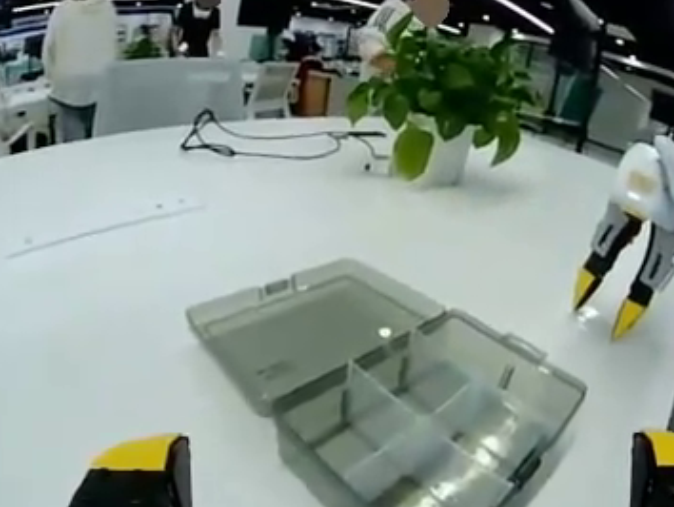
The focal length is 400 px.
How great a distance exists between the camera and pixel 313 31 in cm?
505.4

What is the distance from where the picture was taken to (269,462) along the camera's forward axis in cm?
20.9

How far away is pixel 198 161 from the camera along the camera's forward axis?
2.400 feet

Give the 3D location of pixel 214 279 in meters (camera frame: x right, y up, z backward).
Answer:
(-0.120, -0.024, -0.377)

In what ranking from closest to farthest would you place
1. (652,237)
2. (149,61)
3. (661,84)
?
1. (652,237)
2. (149,61)
3. (661,84)

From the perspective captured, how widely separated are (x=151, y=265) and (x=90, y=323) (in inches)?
4.05

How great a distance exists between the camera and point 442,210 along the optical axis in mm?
609

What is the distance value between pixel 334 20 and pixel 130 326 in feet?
19.239

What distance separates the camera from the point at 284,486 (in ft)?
0.638

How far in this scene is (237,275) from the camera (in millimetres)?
388

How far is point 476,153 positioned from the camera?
42.44 inches

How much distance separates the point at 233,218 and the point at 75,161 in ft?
1.626

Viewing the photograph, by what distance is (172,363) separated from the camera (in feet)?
0.891

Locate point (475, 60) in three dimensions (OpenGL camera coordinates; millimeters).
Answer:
(223, 333, -600)

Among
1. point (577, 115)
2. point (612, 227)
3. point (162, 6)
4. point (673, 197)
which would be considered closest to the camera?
point (673, 197)

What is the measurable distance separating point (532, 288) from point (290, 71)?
283.6 cm

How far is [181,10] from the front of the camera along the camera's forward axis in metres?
3.168

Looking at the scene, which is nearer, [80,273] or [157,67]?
[80,273]

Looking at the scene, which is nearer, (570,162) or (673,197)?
(673,197)

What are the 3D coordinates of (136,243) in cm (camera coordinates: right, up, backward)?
(-23.4, 1.3, -42.4)

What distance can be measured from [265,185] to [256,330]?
15.42 inches

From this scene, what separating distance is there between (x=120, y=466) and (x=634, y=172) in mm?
368
